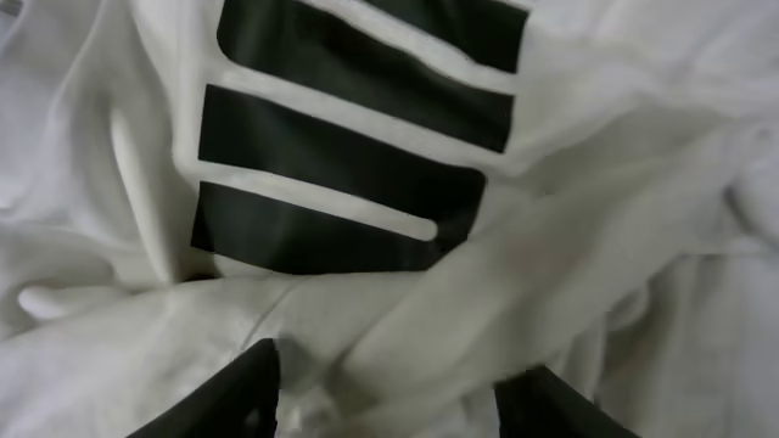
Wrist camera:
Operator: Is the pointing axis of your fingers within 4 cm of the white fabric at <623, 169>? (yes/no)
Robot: No
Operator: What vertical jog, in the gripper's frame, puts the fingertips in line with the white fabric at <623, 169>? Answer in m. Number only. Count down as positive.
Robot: -0.034
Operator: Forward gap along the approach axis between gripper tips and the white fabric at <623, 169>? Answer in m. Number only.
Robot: 0.042
